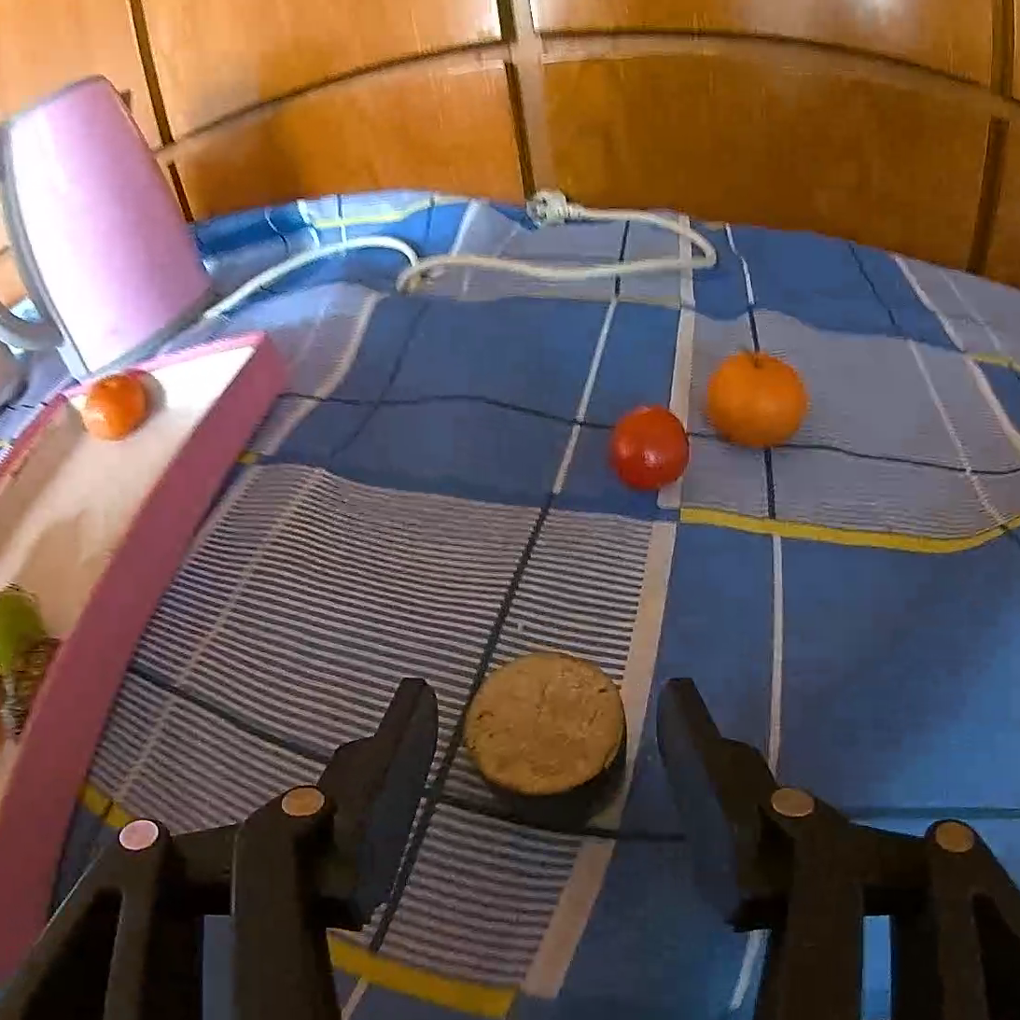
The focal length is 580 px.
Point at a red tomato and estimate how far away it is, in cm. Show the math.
Pixel: (649, 447)
Opposite edges: (649, 406), (649, 491)
Size in pixels = 491 - 406 = 85 px
Physical size: about 3.0 cm
Distance = focal length * physical size / size in pixels = 580 * 3.0 / 85 = 20.5 cm
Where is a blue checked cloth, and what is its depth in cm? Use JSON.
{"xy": [886, 634], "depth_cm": 14.9}
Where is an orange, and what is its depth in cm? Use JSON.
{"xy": [757, 398], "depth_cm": 19.7}
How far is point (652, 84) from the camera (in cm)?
32.7
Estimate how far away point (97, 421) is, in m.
0.245
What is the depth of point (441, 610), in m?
0.170
